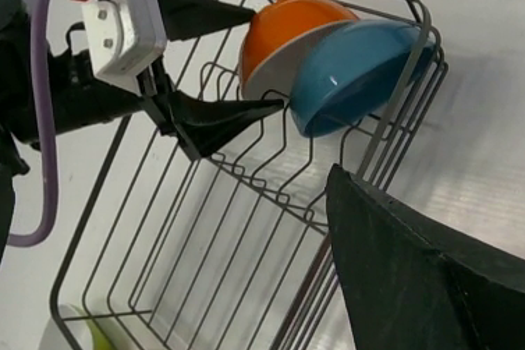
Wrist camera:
The dish rack at (208, 287): nearer than 30 inches to the end effector's fingertips? True or false?
true
